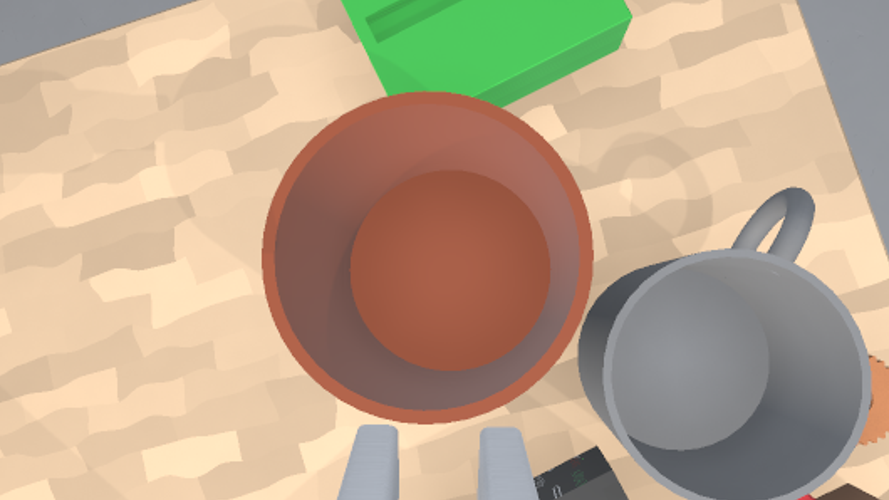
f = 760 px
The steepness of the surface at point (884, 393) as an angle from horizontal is 0 degrees.
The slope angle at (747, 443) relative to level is 90 degrees.
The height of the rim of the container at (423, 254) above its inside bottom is 0.116 metres.
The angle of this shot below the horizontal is 84 degrees.
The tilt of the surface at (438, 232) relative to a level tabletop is 0 degrees.
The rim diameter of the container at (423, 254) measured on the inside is 0.106 metres.
